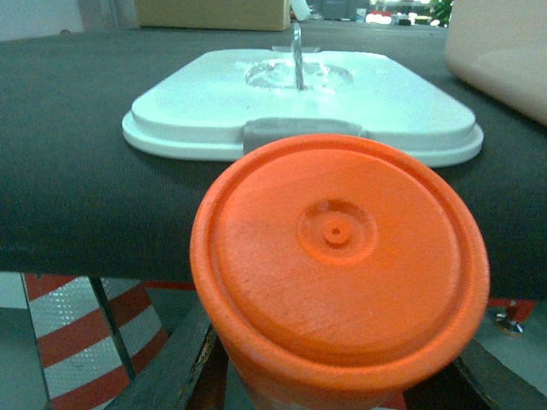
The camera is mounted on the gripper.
What's the depth of the big orange capacitor seen at 342,265 in this frame?
Answer:
60 mm.
From where this photo was taken, how far away is the spot at pixel 79,167?
Answer:
183 mm.
the depth at the spot at pixel 218,307?
Answer:
57 mm.
What's the extra depth of the spot at pixel 432,165 beyond the spot at pixel 465,366?
Answer:
122 mm.
I want the one farther from the camera, the spot at pixel 140,340 or the spot at pixel 482,260.
Answer:
The spot at pixel 140,340.
